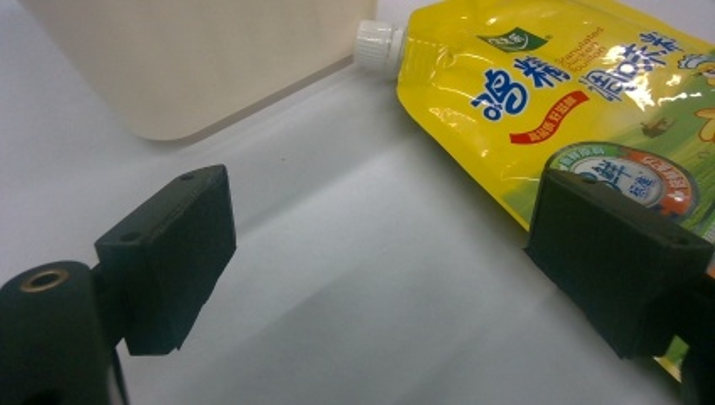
Between the spot at <231, 169> and the spot at <577, 302>, the one more in the foreground is the spot at <577, 302>.
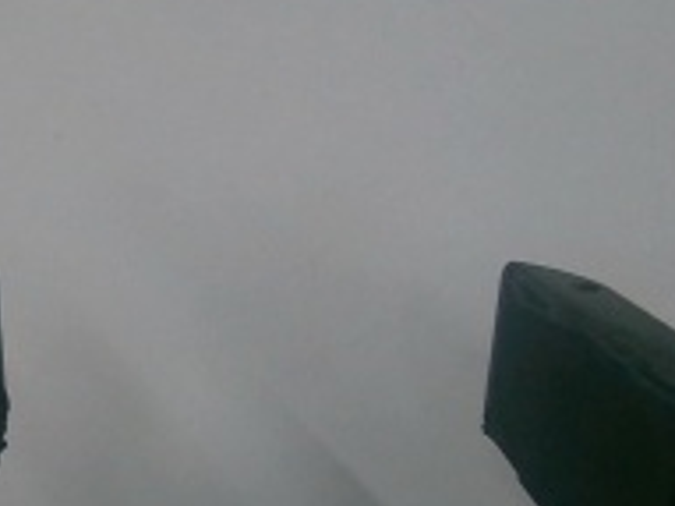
Between the spot at <171, 26> and the spot at <100, 263>, the one more in the foreground is the spot at <100, 263>.
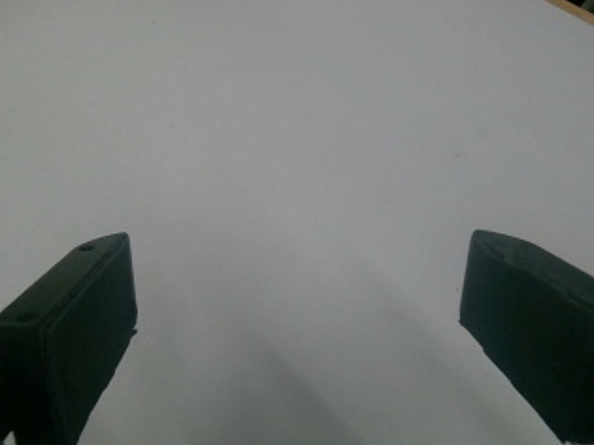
Between the spot at <178, 325> and the spot at <148, 191>, the one more in the foreground is the spot at <178, 325>.
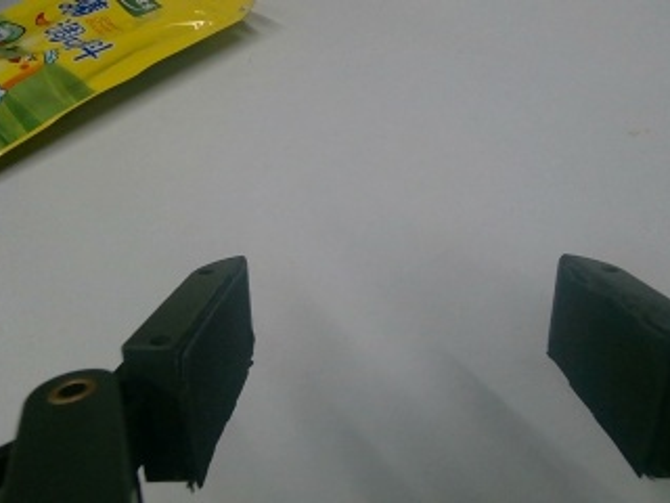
Between the spot at <591, 392> and the spot at <451, 55>, the one more in the foreground is the spot at <591, 392>.
